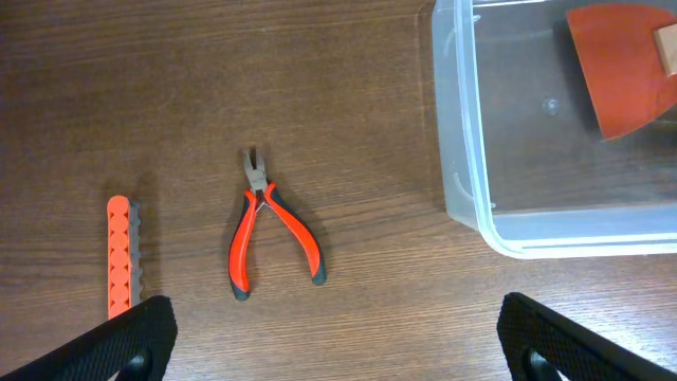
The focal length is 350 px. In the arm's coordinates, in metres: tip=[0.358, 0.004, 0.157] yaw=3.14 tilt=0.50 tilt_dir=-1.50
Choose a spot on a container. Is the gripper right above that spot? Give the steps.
Container: at (563, 194)
Going straight down, the gripper lands at: (347, 244)
Error right in the image ≈ 0.164 m
Error up in the image ≈ 0.039 m
Image right, in the arm's axes = (cos(yaw), sin(yaw)) = (cos(3.14), sin(3.14)) = (-1.000, 0.002)
Image up, in the arm's axes = (-sin(yaw), cos(yaw)) = (-0.002, -1.000)
Move = error right × image right + error up × image up = 0.164 × (-1.000, 0.002) + 0.039 × (-0.002, -1.000) = (-0.164, -0.039) m
New position = tip + move = (0.358, 0.004) + (-0.164, -0.039) = (0.194, -0.035) m
Distance to move = √((-0.164)² + (-0.039)²) = 0.169 m
Lined up (within 0.02 m)? 0.169 ≥ 0.02, so no
